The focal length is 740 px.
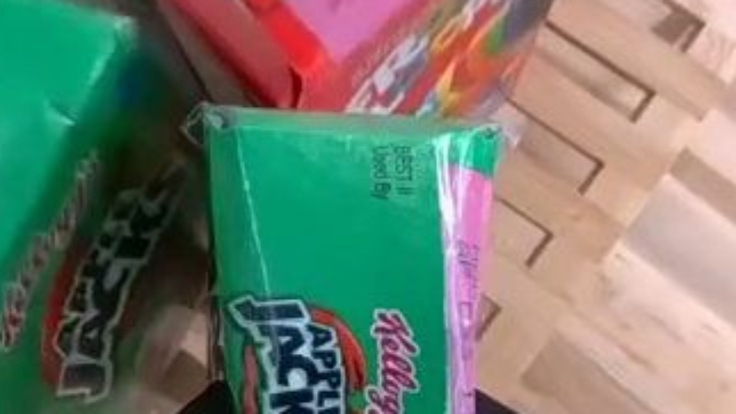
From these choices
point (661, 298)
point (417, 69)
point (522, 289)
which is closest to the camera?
point (417, 69)

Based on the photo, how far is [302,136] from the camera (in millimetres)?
91

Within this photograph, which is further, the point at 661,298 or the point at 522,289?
the point at 661,298

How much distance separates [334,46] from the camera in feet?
0.376

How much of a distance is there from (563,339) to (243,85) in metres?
0.311

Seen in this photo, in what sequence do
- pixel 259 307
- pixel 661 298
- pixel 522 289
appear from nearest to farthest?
pixel 259 307 < pixel 522 289 < pixel 661 298

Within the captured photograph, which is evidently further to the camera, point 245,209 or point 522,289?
point 522,289

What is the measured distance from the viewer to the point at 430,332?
8.8 centimetres

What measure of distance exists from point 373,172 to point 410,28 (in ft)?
0.150

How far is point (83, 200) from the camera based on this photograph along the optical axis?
0.379 feet

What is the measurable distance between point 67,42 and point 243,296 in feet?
0.164

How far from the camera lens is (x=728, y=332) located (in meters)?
0.399

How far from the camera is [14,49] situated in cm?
10.7

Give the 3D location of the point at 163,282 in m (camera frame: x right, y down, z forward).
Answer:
(-0.046, 0.017, 0.164)

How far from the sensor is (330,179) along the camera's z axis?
0.091 metres

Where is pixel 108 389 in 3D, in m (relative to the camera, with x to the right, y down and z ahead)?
(-0.058, 0.041, 0.159)

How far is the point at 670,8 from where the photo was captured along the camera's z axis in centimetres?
24.8

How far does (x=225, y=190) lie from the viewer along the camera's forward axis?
9.0 centimetres

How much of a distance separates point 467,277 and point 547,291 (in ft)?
0.472

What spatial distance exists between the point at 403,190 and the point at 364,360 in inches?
0.81

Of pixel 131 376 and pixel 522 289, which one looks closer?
pixel 131 376

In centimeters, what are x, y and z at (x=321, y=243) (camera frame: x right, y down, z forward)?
(-0.6, 0.4, 8.9)

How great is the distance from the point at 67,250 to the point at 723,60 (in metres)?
0.208
